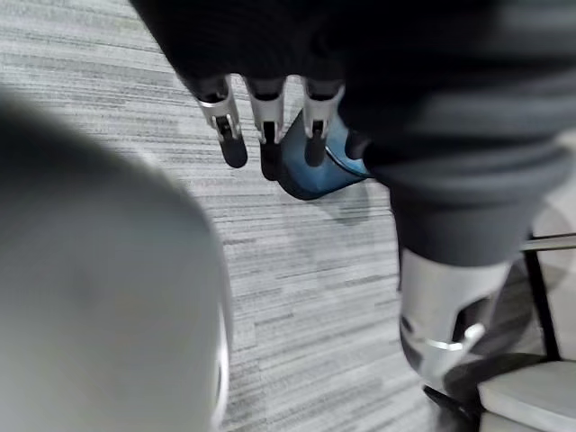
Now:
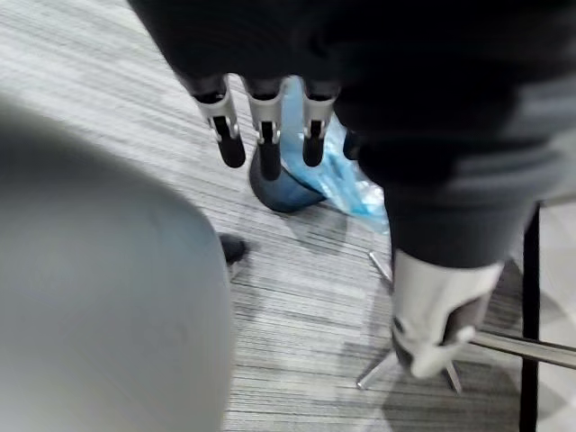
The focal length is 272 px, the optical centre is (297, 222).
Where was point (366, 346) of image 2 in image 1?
hidden
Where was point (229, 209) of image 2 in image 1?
[272, 212]
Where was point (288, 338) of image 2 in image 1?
[354, 302]
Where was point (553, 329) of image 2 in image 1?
[540, 223]
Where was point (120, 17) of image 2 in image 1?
[105, 58]
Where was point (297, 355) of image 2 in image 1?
[365, 313]
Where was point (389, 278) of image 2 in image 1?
hidden
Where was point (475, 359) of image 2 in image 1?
hidden
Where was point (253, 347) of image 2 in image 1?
[331, 319]
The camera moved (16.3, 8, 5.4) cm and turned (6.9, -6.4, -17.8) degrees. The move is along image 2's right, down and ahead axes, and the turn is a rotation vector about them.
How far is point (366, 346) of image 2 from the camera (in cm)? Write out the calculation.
In image 1: hidden, so can't triangulate
Depth by eye ~ 68.3 cm
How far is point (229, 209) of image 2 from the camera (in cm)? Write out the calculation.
In image 1: (272, 212)
Lens distortion: small
Without the rotation = (272, 212) rotated by (-6.9, 6.4, 17.8) degrees = (301, 242)
Shift in x = 301 - 229 = 72 px
Pixels from centre = 301 - 297 = 4 px
Depth = (focal length * move right - pixels from centre * move ahead) / shift = (272 * 16.3 - 4 * 5.4) / 72 = (4433.6 - 21.6) / 72 = 4412 / 72 = 61.3 cm
